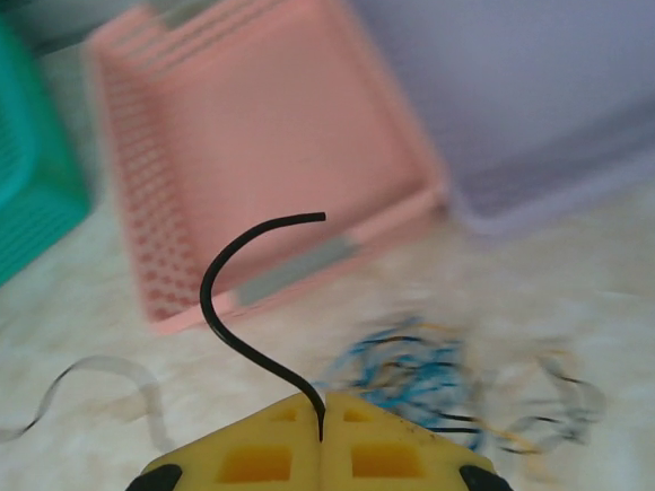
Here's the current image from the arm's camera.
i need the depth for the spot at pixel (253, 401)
33.2 centimetres.
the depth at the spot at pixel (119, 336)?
38.4 centimetres.
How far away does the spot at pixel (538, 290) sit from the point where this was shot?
30.0 centimetres.
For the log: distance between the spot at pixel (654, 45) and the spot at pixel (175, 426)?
45.9 centimetres.
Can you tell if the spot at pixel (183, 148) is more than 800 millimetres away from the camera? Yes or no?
No.
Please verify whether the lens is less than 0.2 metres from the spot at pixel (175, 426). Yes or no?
No.
